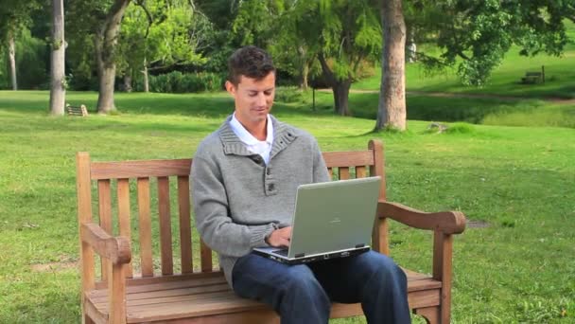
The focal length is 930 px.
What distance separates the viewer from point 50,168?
1430cm

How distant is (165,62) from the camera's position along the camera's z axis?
202ft

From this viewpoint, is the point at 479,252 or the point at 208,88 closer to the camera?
the point at 479,252

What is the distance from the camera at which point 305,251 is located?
4.05 meters

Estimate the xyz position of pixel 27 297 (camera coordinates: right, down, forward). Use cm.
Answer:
(-177, 93, 638)

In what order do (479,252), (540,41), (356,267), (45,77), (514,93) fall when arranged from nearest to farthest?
(356,267) → (479,252) → (540,41) → (514,93) → (45,77)

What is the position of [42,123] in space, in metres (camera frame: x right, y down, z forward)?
(-6.82, -1.06, 25.97)

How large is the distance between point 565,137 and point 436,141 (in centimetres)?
354

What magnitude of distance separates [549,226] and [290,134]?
5448mm

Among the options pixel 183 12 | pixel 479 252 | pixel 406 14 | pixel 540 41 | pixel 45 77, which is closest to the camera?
pixel 479 252

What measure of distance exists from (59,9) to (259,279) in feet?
97.5

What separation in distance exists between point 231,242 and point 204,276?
0.71 m

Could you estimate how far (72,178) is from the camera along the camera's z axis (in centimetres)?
1296

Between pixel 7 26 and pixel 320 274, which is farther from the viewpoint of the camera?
pixel 7 26

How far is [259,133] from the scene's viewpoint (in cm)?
453

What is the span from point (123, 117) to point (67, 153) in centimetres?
1434

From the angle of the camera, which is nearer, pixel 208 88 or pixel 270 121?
pixel 270 121

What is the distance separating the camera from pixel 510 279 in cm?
685

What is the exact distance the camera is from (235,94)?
442 cm

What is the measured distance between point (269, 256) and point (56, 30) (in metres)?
29.6

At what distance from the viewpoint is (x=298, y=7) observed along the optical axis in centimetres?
3316

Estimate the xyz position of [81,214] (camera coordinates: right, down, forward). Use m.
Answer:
(-0.99, 0.25, 4.49)

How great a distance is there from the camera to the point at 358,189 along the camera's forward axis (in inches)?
159
